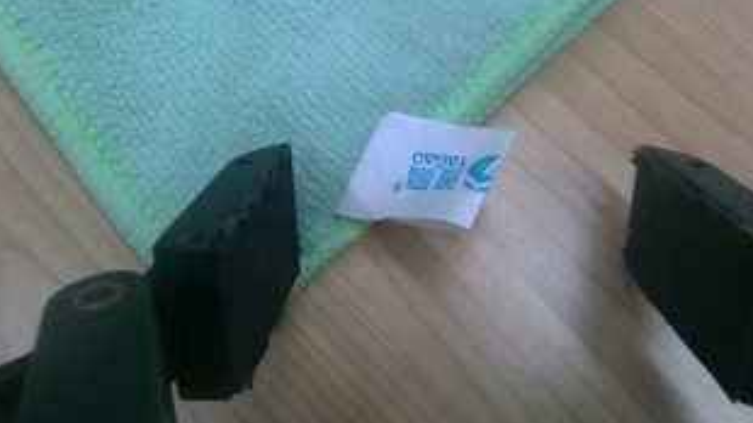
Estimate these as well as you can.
**depth check: the green microfiber cloth seen at <219, 6> vs the small white tag seen at <426, 168>, which is farther
A: the green microfiber cloth
B: the small white tag**
A

**How much distance lies between the green microfiber cloth seen at <219, 6> and the small white tag seen at <426, 168>, point to point?
A: 7 cm
B: 10 cm**
A

**Would the small white tag seen at <426, 168> make it through a 1 cm-wide passage?
A: No
B: Yes**
A

